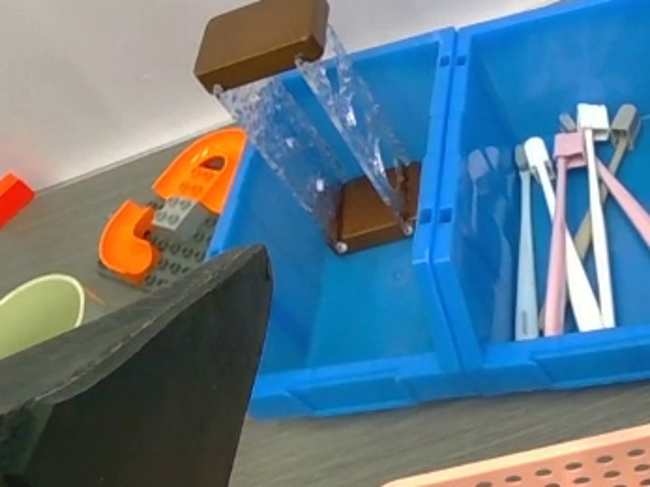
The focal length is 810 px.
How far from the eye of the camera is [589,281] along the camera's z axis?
492 mm

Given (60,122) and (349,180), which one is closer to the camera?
(349,180)

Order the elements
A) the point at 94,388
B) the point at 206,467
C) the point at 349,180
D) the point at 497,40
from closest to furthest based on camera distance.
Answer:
the point at 94,388 → the point at 206,467 → the point at 497,40 → the point at 349,180

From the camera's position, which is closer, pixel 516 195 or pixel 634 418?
pixel 634 418

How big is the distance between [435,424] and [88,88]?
0.50 metres

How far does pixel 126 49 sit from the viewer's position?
31.09 inches

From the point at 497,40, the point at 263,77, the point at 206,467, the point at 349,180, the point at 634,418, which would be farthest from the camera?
the point at 349,180

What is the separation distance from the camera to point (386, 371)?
47.8 centimetres

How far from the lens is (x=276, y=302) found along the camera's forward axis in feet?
1.85

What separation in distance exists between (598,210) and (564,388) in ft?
0.43

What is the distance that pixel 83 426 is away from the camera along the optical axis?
0.307ft

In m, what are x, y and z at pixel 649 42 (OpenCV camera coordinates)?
(0.219, -0.136, 0.512)

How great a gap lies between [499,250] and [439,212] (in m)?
0.07

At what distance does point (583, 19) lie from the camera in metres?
0.51

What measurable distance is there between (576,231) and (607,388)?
11.4cm

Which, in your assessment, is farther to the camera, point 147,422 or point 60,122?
point 60,122

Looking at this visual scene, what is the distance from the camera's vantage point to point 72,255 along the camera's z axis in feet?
2.61

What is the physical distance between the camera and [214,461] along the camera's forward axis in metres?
0.13

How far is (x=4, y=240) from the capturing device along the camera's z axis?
863 mm

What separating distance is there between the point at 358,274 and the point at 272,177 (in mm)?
95

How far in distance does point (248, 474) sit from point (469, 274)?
0.21m

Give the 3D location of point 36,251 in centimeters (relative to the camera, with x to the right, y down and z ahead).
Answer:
(-26.0, 0.5, 82.6)

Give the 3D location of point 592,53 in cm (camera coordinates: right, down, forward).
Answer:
(18.4, -13.1, 53.0)
